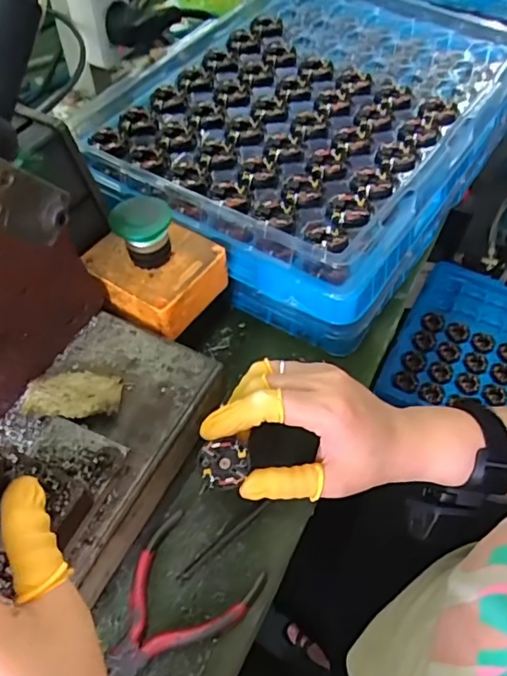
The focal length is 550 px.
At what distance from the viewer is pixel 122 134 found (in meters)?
0.468

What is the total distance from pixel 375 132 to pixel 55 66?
393 mm

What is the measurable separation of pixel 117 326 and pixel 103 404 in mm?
67

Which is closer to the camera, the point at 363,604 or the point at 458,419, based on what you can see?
the point at 458,419

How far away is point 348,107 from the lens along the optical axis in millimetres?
489

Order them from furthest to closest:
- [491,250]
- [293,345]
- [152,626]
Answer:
[491,250], [293,345], [152,626]

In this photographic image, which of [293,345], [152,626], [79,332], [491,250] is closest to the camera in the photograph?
[152,626]

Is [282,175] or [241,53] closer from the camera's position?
[282,175]

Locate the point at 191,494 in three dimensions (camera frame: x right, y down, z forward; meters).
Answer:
(-0.040, 0.101, 0.343)

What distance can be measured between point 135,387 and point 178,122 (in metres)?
0.249

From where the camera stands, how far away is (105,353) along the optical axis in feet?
1.151

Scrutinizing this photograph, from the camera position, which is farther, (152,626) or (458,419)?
(458,419)

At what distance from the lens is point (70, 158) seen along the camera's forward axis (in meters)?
0.355

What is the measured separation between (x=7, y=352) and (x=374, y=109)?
35.8 cm

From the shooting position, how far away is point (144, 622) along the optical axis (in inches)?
11.37

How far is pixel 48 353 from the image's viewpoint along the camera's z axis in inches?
13.33

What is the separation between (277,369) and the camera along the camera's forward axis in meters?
0.341

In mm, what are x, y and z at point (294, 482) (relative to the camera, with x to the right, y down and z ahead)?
(24, 86, 315)

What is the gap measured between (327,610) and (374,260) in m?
0.350

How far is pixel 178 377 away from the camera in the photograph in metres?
0.338

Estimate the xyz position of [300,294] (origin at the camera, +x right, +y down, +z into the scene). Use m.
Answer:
(0.032, -0.028, 0.381)

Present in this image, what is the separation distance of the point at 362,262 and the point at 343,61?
0.276 metres

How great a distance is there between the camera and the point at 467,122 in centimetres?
47.4
